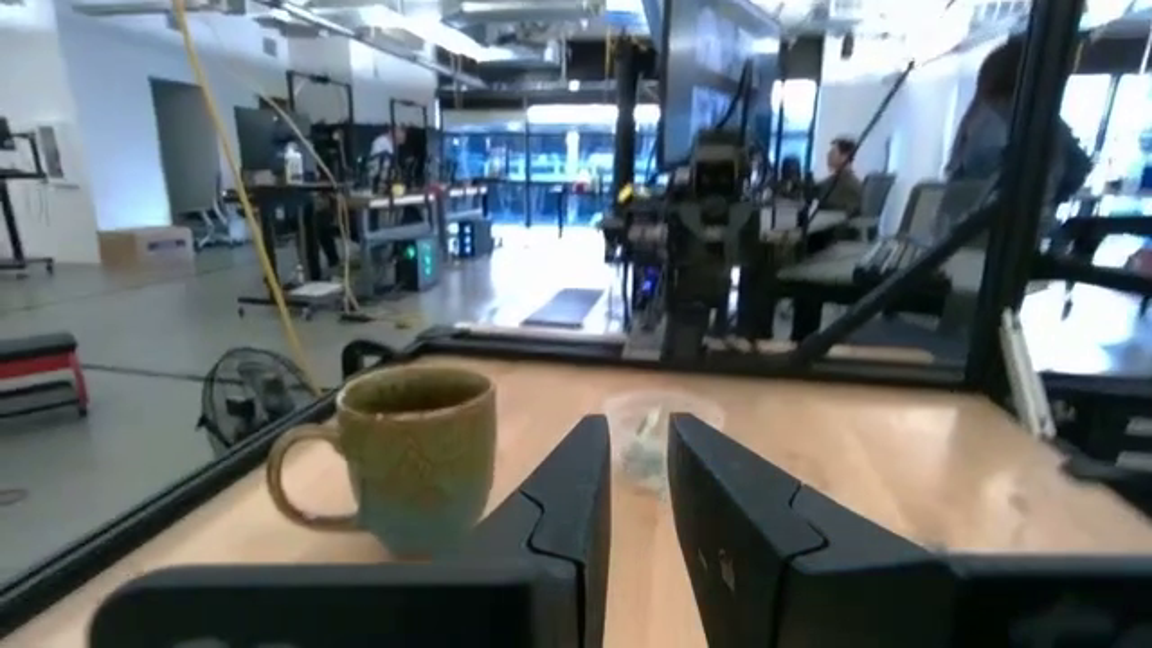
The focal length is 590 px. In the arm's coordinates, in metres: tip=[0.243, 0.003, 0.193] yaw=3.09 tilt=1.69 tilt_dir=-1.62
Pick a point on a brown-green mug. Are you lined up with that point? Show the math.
Brown-green mug: pixel (405, 449)
Going straight down, the gripper lands: below the image
Gap right in the image ≈ -0.112 m
Gap up in the image ≈ 0.217 m
Image right, in the arm's axes = (cos(yaw), sin(yaw)) = (cos(3.09), sin(3.09)) = (-0.999, 0.052)
Image up, in the arm's axes = (-sin(yaw), cos(yaw)) = (-0.052, -0.999)
Move = gap right * image right + gap up * image up = -0.112 * (-0.999, 0.052) + 0.217 * (-0.052, -0.999) = (0.101, -0.223) m
Goal = tip + move = (0.243, 0.003) + (0.101, -0.223) = (0.344, -0.220) m
Distance to move = sqrt(0.101^2 + (-0.223)^2) = 0.245 m
Lined up (within 0.02 m)? 0.245 >= 0.02, so no
